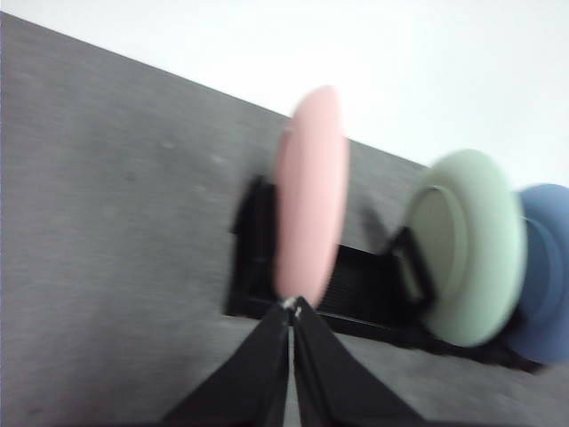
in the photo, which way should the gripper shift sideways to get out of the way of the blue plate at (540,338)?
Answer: left
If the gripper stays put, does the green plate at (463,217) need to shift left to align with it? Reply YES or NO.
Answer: YES.
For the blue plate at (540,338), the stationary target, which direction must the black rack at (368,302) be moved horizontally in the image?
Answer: right
